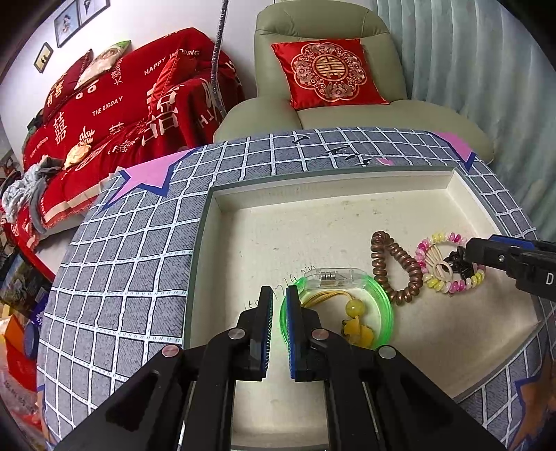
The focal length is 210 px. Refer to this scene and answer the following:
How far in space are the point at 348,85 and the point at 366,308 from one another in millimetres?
861

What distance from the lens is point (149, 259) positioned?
0.195 metres

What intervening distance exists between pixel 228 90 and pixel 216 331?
1.212 m

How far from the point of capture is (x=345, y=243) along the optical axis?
18.0cm

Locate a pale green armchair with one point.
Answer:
[326, 20]

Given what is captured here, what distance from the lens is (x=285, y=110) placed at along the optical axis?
0.636m

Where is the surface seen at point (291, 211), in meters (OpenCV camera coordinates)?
(0.011, -0.026, 0.211)

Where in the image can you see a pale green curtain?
(487,69)

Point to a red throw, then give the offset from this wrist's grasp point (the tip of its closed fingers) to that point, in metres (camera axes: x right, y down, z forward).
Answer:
(132, 107), offset (-0.949, -0.866, 0.802)

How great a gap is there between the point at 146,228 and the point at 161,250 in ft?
0.162

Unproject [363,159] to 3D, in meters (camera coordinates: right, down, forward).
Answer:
(0.111, -0.105, 0.261)

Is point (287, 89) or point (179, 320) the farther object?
point (287, 89)

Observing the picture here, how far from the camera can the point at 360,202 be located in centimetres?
20.9

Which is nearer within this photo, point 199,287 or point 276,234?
point 199,287

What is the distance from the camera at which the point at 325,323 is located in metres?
0.139

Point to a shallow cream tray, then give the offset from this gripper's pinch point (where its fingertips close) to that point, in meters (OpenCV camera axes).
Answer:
[312,194], offset (0.033, -0.079, 0.082)

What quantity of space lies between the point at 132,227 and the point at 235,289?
7.08 inches

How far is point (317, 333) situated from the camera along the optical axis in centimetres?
8.0

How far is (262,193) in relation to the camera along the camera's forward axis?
20.8cm

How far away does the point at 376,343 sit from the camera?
121mm

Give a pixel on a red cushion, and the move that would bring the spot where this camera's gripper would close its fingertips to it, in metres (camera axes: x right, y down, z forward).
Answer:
(326, 72), offset (0.182, -0.688, 0.518)

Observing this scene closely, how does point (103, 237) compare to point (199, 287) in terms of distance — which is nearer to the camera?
point (199, 287)

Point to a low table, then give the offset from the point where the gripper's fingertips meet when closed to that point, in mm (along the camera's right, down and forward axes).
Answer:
(115, 277), offset (-185, 10, 54)
